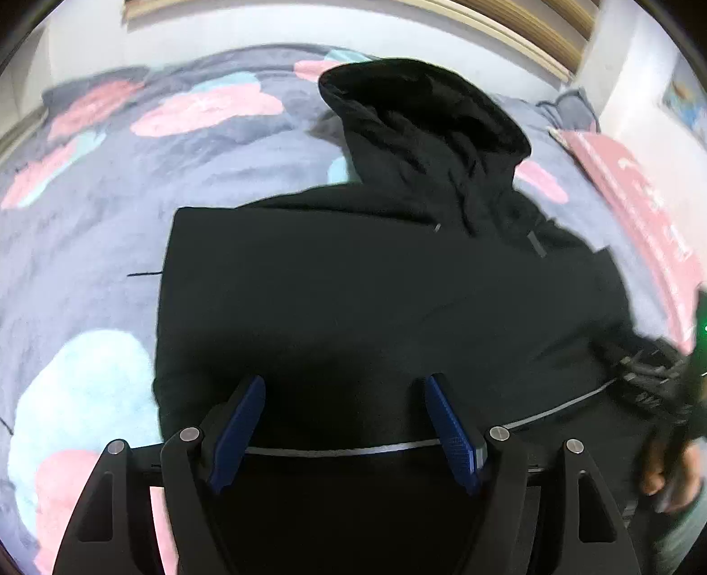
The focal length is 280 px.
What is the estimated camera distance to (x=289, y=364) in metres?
0.126

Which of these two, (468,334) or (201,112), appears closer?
(468,334)

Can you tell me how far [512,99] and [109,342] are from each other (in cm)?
104.7

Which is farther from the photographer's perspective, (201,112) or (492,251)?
(201,112)

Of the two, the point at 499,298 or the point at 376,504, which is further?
the point at 499,298

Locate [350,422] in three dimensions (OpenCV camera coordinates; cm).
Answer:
(-0.1, 6.1, 11.7)

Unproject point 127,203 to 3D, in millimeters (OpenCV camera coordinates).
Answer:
(-214, -84, 192)

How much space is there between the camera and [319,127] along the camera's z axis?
32.4 centimetres

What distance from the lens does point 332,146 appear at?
0.959 ft

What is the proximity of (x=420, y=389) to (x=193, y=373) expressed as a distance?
0.368 ft

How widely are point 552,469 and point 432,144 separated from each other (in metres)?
0.327

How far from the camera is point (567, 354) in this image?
16.1 cm

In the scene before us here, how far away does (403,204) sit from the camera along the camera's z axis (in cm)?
21.4

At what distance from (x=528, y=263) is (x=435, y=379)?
5.99 inches

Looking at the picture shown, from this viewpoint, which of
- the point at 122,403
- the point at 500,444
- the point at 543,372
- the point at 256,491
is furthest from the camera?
the point at 543,372

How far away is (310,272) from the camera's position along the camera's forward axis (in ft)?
0.498

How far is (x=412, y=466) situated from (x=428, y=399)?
35mm

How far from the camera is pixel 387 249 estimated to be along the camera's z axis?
0.558ft

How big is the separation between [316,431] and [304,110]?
1.322 feet

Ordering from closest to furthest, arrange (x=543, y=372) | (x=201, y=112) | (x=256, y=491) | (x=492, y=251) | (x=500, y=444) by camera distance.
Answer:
1. (x=500, y=444)
2. (x=256, y=491)
3. (x=543, y=372)
4. (x=492, y=251)
5. (x=201, y=112)

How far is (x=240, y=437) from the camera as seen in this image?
3.13 inches

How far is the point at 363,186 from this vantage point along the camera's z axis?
0.216 m

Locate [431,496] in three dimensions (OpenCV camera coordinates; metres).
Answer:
(0.038, 0.098, 0.102)
